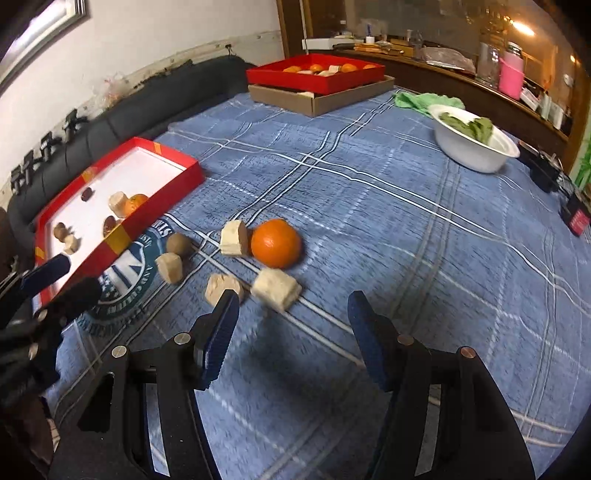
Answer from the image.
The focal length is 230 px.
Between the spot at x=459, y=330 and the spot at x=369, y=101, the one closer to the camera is the spot at x=459, y=330.
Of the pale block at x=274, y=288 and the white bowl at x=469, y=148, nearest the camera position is the pale block.
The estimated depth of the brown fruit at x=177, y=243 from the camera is 17.0 cm.
